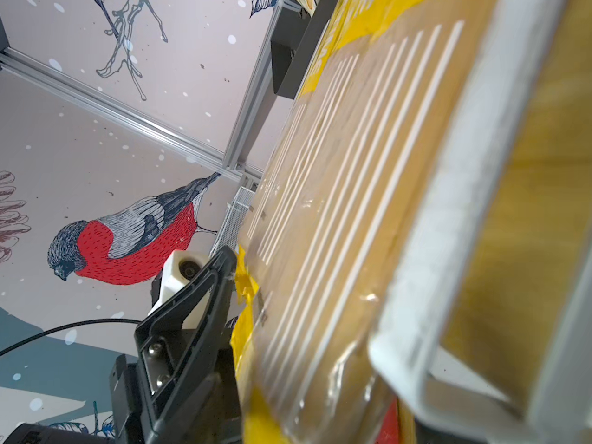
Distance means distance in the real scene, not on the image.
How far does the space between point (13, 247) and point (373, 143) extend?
31.57 inches

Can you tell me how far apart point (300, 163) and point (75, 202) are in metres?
0.75

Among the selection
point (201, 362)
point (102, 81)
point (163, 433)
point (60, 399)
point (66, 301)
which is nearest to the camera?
point (163, 433)

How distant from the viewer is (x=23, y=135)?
0.72 m

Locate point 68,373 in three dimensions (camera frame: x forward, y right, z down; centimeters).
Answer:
(61.4, -41.0, 25.5)

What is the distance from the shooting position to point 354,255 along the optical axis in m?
0.08

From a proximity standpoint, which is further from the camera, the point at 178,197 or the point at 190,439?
the point at 178,197

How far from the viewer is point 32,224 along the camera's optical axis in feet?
2.22

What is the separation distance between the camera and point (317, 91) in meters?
0.16

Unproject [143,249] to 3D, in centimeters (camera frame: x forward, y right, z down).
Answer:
(73.5, -33.7, 5.5)

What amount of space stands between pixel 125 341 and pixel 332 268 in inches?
27.74

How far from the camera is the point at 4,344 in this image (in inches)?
23.56

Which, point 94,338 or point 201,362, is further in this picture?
point 94,338

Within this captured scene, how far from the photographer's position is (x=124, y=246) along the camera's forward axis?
0.72m

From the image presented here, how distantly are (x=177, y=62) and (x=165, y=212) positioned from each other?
1.049 feet

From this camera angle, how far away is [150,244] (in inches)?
29.25

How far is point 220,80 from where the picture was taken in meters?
0.67

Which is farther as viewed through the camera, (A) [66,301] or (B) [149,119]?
(B) [149,119]

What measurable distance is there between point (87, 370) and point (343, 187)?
2.350 ft

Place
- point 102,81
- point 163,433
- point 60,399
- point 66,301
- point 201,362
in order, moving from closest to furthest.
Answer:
point 163,433 → point 201,362 → point 60,399 → point 66,301 → point 102,81

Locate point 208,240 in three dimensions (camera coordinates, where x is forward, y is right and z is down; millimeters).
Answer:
(796, -212, 42)

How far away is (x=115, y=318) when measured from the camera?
0.67m

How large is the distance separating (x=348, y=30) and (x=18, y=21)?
0.86m
